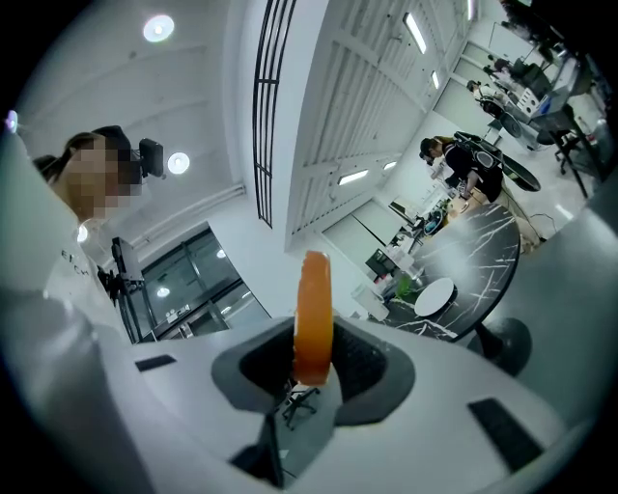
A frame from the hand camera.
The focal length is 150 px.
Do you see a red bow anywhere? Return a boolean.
False
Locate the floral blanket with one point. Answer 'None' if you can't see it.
None
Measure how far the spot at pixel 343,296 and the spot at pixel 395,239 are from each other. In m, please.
3.02 meters.
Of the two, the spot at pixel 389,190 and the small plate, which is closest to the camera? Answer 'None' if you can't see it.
The small plate.
